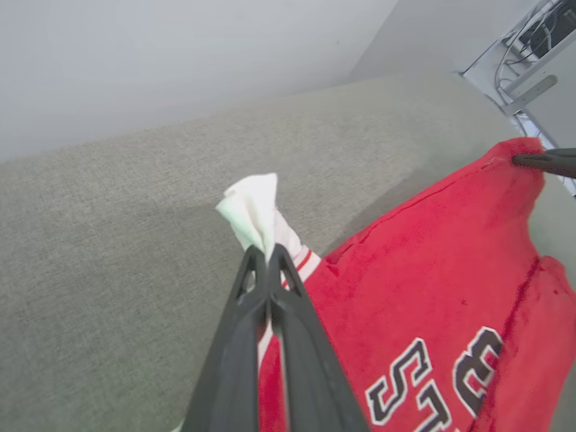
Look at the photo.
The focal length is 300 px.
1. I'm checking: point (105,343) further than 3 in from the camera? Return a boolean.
true
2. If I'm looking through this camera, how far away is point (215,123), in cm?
28.5 cm
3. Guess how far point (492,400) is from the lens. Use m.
0.240 m
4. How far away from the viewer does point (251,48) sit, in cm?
42.1 cm
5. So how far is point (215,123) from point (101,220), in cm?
13.8 cm
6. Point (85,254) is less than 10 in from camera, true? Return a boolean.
true
